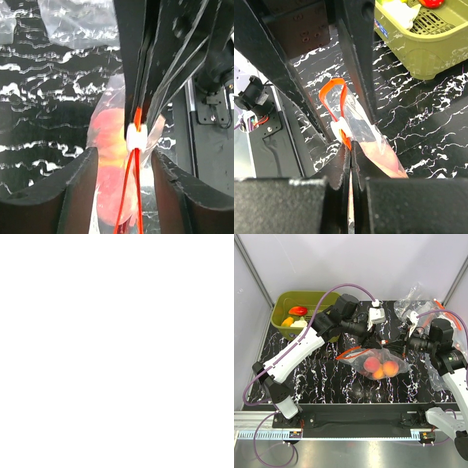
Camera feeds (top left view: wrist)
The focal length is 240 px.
How far sideways must you move the gripper to be aligned with the slider at [137, 136]? Answer in inches. -> Centering the tool tip on the slider at [137, 136] calls for a sideways translation of 0.3in right.
